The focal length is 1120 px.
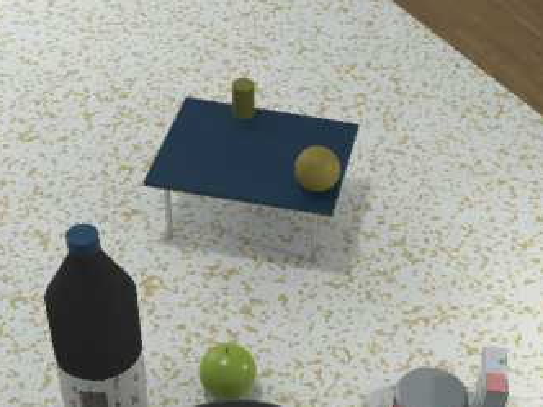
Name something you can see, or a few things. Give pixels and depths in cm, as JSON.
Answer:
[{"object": "cylinder", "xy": [242, 98], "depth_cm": 151.1}, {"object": "can", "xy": [429, 402], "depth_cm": 124.9}]

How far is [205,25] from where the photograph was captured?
1913 mm

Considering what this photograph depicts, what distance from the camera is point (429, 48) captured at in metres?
1.875

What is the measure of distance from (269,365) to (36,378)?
271mm

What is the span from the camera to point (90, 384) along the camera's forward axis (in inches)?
44.12

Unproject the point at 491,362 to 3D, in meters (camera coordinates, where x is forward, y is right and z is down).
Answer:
(1.234, 0.247, 0.178)

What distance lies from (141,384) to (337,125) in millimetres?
518

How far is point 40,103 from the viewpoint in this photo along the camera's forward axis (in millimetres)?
1734

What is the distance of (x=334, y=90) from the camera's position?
177.5cm

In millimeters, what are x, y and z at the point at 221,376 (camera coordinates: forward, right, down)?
(1256, -56, 195)

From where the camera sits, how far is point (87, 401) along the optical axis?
113.9 cm

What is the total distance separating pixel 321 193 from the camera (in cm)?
141.6

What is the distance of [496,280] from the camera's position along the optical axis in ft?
4.765
